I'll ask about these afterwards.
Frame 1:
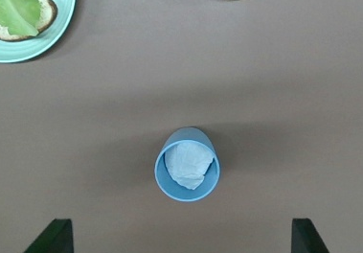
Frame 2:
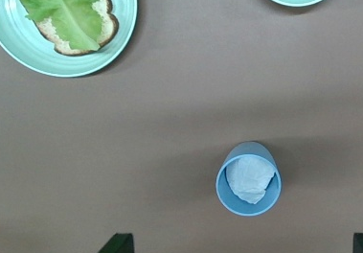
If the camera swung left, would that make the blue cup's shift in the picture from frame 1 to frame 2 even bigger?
yes
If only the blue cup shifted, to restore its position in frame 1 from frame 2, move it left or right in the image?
left
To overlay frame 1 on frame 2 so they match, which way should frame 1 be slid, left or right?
right
